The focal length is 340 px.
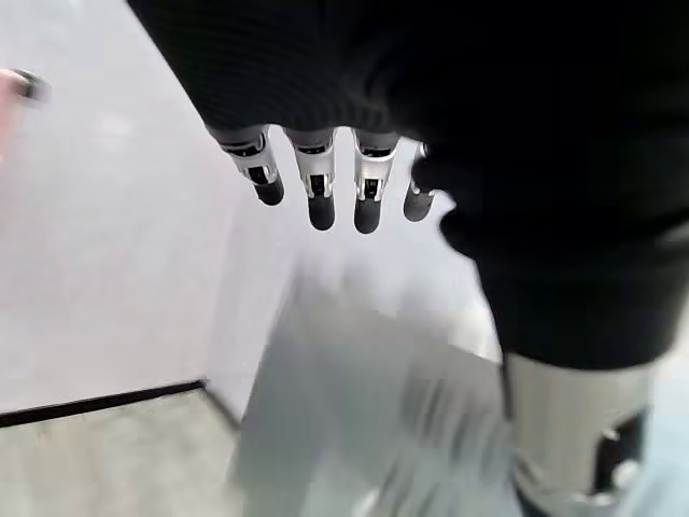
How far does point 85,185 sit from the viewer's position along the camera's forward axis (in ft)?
2.760

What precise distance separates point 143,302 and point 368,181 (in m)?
1.055

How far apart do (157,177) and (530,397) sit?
106.9 centimetres

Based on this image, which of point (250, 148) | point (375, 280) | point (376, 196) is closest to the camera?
point (250, 148)

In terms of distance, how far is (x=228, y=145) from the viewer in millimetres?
115

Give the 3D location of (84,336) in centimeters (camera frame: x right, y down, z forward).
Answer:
(-72.8, 15.5, 92.3)

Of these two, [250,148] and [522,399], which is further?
[250,148]

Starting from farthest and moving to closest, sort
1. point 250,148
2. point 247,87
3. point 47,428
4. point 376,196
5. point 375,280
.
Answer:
1. point 47,428
2. point 375,280
3. point 376,196
4. point 250,148
5. point 247,87

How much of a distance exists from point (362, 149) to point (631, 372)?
0.324 feet

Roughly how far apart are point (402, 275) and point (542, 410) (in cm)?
61.2

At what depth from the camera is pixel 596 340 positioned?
0.063 m

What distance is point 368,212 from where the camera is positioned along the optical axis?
0.169m

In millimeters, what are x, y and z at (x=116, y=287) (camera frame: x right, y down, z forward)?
(-651, 20, 938)

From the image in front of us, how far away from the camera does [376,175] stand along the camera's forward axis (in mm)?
137

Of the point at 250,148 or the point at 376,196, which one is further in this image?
the point at 376,196

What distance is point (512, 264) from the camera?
61mm

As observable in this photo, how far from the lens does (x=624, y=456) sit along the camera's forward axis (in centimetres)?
7.3

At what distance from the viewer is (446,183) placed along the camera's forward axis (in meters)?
0.065

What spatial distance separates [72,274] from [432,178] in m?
1.090

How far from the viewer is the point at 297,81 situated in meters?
0.065

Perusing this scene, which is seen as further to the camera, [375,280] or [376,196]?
[375,280]

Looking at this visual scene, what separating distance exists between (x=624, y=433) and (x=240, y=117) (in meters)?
0.108

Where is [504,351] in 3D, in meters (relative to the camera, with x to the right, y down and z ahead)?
(0.036, 0.017, 0.079)
